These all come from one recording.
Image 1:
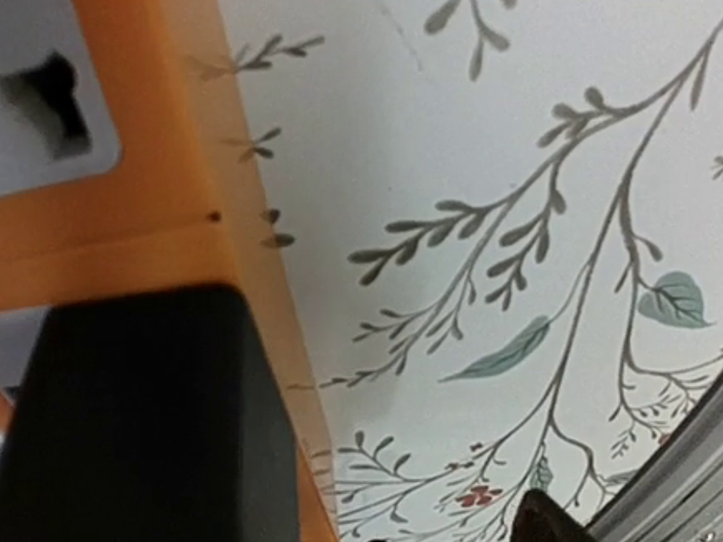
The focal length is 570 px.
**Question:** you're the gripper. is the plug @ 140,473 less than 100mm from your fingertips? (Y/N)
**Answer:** Y

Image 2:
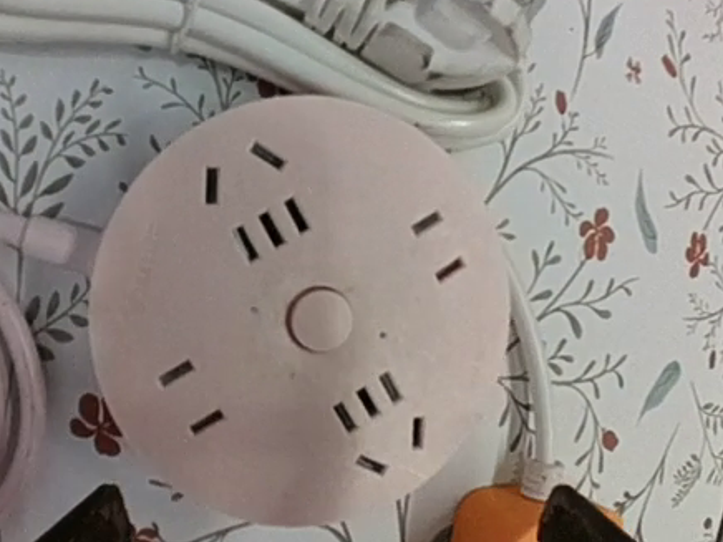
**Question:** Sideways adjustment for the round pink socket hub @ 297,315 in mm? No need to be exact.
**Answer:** 8 left

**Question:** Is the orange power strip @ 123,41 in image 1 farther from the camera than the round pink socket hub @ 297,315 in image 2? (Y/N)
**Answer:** N

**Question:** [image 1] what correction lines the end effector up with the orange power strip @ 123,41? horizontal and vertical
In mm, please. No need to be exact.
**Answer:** 18 left, then 83 up

